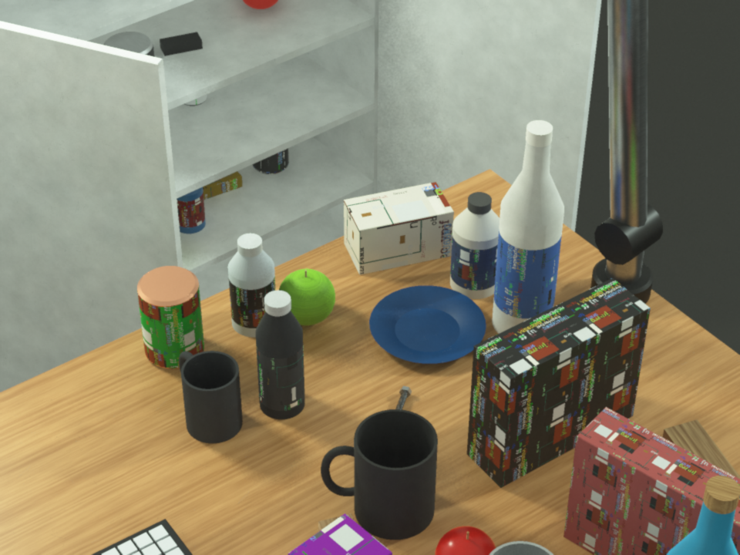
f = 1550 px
Prompt: Work out how far the can seen at 170,314 is from the camera's viewpoint.
A: 1.8 m
B: 3.3 m
C: 1.0 m
Response: A

Prompt: Compute the depth of the bottle seen at 250,284 in camera coordinates.
A: 1.9 m
B: 0.9 m
C: 0.4 m
D: 0.2 m
Response: A

Prompt: The surface at 568,384 is how far from the camera?
A: 1.7 m
B: 1.1 m
Response: A

Prompt: Is the gap between the camera and the bolt seen at 403,396 smaller than 2.6 m?
A: No
B: Yes
Response: B

Prompt: distance camera the surface at 433,516
A: 1.1 m
B: 0.7 m
C: 1.7 m
D: 0.4 m
Response: C

Prompt: Does the plate seen at 427,324 fall at a range of less than 1.3 m from the camera?
A: Yes
B: No
Response: B

